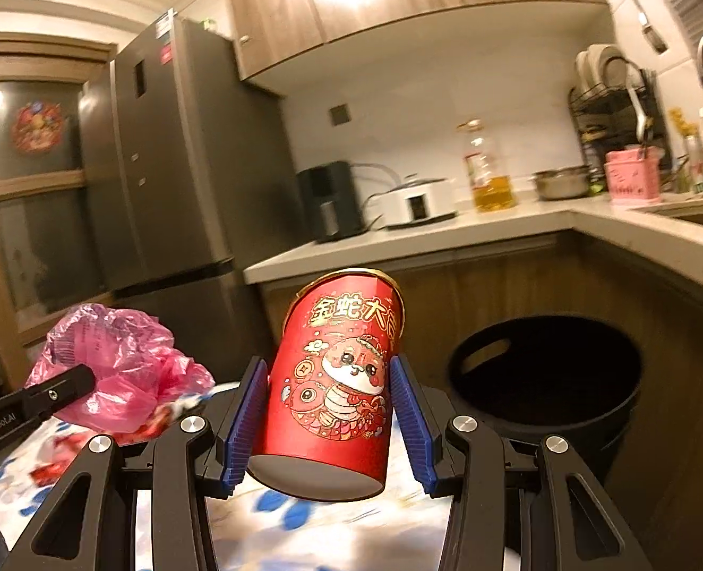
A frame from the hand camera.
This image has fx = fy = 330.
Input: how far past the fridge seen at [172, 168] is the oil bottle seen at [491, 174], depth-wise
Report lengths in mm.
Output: 183
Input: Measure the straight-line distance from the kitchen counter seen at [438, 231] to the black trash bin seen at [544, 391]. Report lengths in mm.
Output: 516
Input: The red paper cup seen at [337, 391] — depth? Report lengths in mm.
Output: 102
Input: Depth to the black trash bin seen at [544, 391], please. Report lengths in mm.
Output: 376
